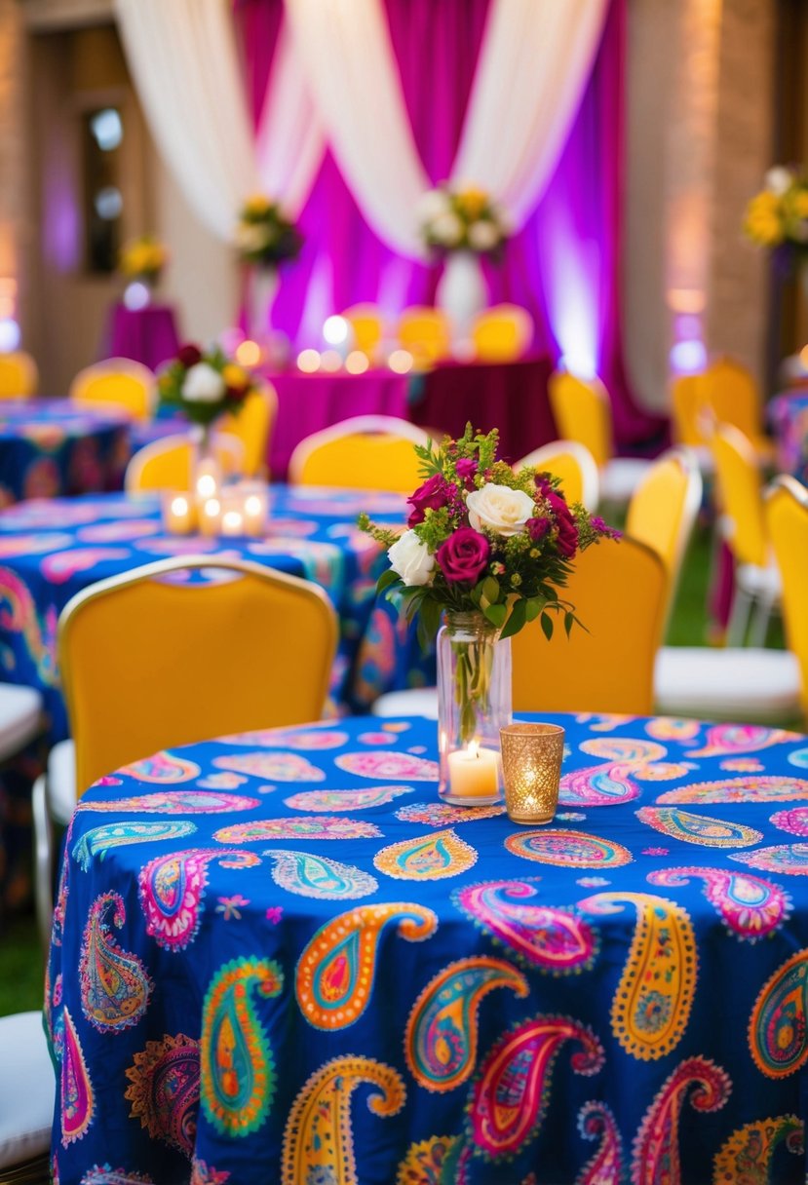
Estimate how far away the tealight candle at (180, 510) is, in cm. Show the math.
Edges: (179, 492), (179, 534)
Physical size ≈ 9.6 cm
Size in the image = 534 − 492 = 42 px
Focal length ≈ 1630 px
Distance from the camera = focal length × physical size ÷ size in the image = 1630 × 9.6 ÷ 42 = 372.6 cm
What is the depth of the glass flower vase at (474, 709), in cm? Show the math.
Edges: (471, 612), (475, 806)
Physical size ≈ 22.5 cm
Size in the image = √((475 − 471)² + (806 − 612)²) = 194 px
Distance from the camera = focal length × physical size ÷ size in the image = 1630 × 22.5 ÷ 194 = 189.0 cm
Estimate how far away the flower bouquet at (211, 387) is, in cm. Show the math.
Edges: (168, 362), (242, 407)
Physical size ≈ 20.2 cm
Size in the image = √((242 − 168)² + (407 − 362)²) = 87 px
Distance from the camera = focal length × physical size ÷ size in the image = 1630 × 20.2 ÷ 87 = 378.5 cm
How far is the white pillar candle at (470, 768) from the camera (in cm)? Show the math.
Edges: (474, 741), (474, 801)
Physical size ≈ 6.9 cm
Size in the image = 801 − 741 = 60 px
Distance from the camera = focal length × physical size ÷ size in the image = 1630 × 6.9 ÷ 60 = 187.4 cm
